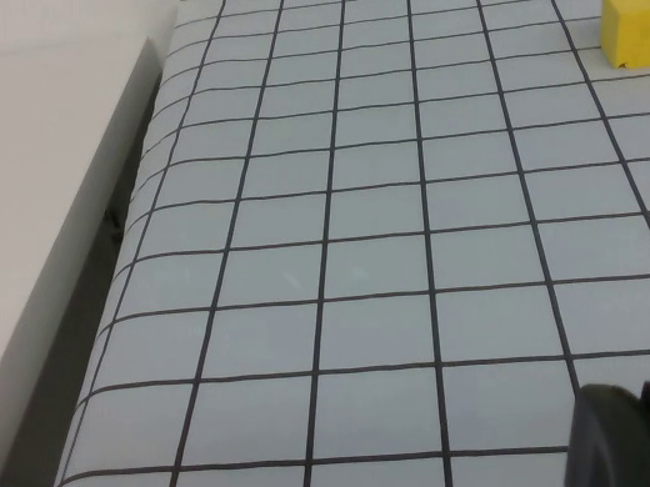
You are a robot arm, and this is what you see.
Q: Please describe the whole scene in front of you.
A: A pale grey surface with a grid of dark lines fills most of the view, curving down at its left edge beside a dark gap and a plain white ledge. A yellow block is partly visible at the top right. A dark, rounded part, probably of my gripper, shows at the bottom right.
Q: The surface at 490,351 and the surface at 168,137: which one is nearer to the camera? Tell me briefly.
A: Going with the surface at 490,351.
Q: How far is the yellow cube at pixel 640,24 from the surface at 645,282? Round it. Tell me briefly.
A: About 18 centimetres, straight-line.
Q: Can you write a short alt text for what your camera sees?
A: A yellow block sits near the top right corner of a pale, grid-patterned surface beside a white ledge.
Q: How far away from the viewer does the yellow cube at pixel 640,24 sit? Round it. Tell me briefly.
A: Around 42 centimetres.
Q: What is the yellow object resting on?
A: A pale surface with dark grid lines
